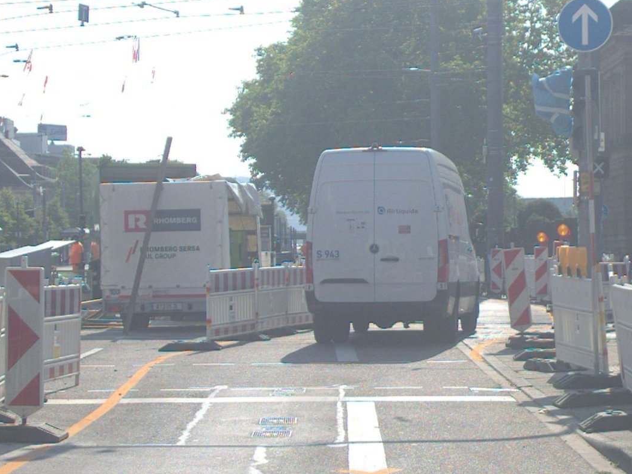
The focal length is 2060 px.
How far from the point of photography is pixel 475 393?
62.5 ft

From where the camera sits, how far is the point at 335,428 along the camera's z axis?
15803mm

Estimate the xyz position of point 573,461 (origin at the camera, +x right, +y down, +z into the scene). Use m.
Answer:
(1.70, 1.47, 13.53)

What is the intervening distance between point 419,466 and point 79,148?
157 inches

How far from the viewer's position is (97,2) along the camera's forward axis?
35.9m

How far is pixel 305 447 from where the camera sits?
1462 centimetres

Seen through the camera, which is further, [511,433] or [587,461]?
[511,433]

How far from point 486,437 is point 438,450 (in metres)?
0.93

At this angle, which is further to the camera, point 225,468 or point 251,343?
point 251,343

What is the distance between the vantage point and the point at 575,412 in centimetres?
1691

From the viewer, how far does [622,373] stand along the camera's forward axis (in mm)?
19833

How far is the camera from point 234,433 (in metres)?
15.5

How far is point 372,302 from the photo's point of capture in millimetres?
27020

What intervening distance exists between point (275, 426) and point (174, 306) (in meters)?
17.7

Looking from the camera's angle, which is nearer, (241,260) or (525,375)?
(525,375)

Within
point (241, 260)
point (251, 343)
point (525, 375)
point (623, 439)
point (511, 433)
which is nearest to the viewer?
point (623, 439)

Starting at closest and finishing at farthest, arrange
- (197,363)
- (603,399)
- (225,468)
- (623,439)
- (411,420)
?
(225,468), (623,439), (411,420), (603,399), (197,363)

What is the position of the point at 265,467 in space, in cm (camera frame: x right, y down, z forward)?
(-33, 146, 1320)

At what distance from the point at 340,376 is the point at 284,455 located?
7429 millimetres

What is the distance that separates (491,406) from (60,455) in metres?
5.01

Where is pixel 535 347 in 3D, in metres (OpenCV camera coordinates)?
(2.76, 1.38, 25.81)

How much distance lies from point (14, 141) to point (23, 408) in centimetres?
262

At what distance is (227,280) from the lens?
109 ft
